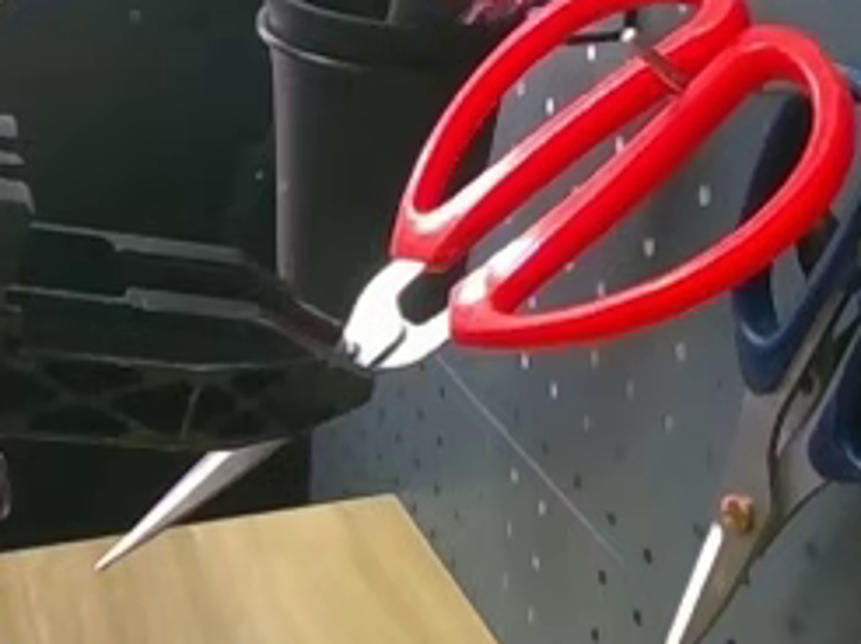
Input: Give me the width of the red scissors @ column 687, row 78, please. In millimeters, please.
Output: 78
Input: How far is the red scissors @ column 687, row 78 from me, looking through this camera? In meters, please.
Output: 0.244
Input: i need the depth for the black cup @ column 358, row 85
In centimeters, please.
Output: 37.7
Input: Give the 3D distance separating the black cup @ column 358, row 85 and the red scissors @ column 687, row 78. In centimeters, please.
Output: 14.8
